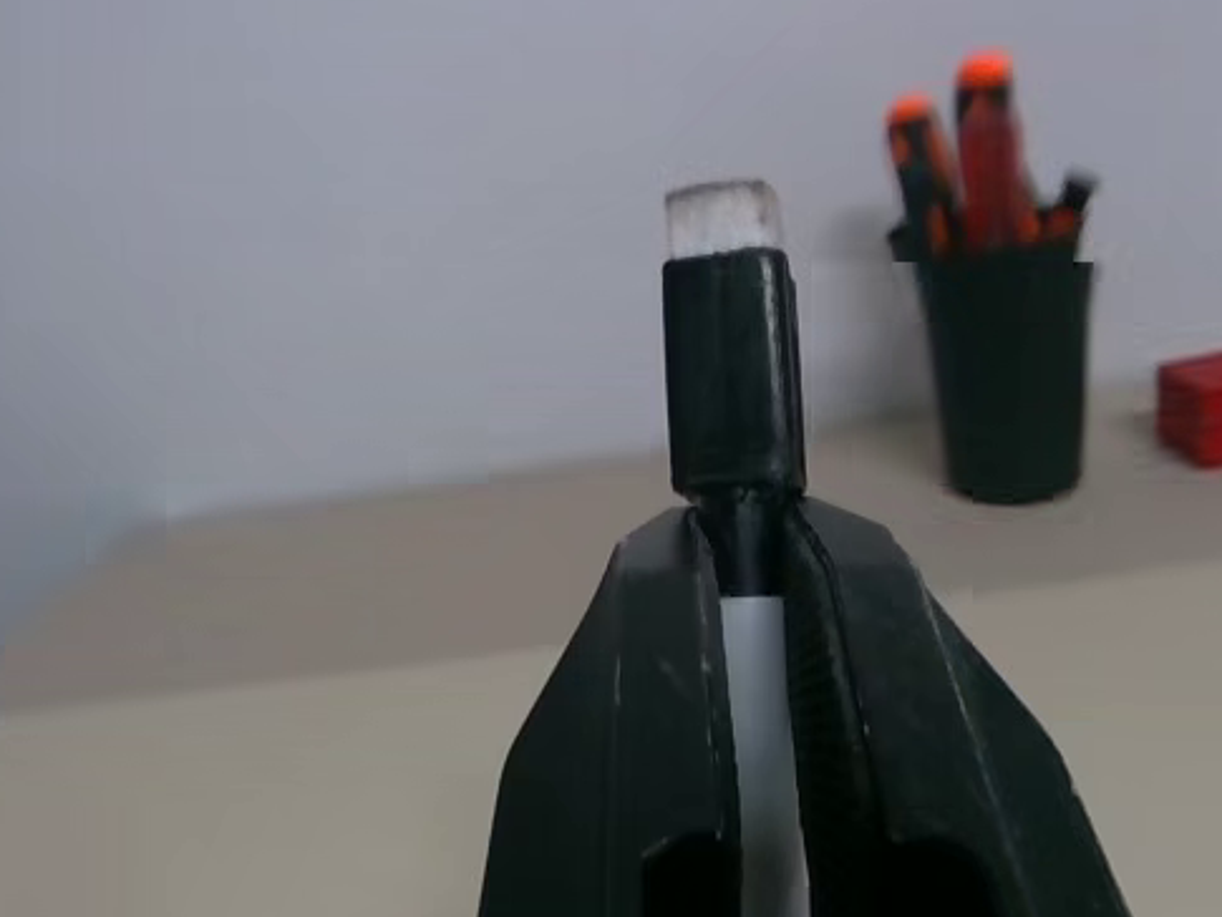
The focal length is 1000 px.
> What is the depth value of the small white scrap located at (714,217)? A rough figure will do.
About 11 centimeters from the camera.
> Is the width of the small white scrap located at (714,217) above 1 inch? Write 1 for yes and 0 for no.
0
